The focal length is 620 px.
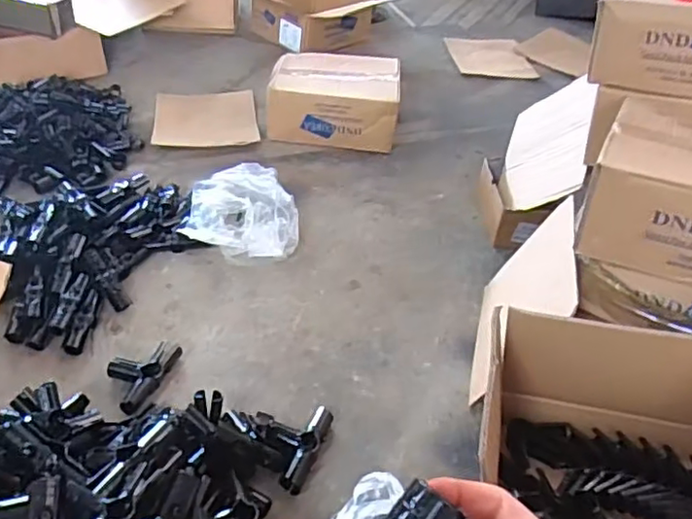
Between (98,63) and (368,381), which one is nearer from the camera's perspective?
(368,381)

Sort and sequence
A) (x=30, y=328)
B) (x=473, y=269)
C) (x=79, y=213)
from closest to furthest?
(x=30, y=328), (x=79, y=213), (x=473, y=269)

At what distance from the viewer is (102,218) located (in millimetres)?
1197

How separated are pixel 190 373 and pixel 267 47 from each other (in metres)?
1.491

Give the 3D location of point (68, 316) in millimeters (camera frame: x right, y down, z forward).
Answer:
(-466, 95, 1024)

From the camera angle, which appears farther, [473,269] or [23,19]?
[23,19]

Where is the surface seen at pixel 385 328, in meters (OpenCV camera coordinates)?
(0.070, 0.126, 1.133)

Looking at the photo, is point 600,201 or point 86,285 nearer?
point 600,201

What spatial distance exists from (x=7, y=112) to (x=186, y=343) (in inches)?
31.67

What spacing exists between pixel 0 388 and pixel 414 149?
1.122 metres

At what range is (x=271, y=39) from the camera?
2.166m

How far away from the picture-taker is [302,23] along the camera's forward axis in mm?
2062

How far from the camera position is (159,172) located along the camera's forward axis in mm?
1460

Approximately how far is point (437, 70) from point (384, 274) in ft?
3.953

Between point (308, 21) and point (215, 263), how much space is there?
1.191m

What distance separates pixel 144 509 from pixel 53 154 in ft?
3.239

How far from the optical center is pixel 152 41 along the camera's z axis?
2.014 metres

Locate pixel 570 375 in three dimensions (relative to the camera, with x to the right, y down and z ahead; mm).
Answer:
(290, 150, 820)

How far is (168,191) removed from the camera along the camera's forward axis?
1335mm

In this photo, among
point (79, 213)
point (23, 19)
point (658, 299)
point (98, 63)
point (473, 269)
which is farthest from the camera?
point (98, 63)

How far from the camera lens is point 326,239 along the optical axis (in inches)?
52.81

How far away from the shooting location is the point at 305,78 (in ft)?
5.405

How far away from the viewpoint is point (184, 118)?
1634mm
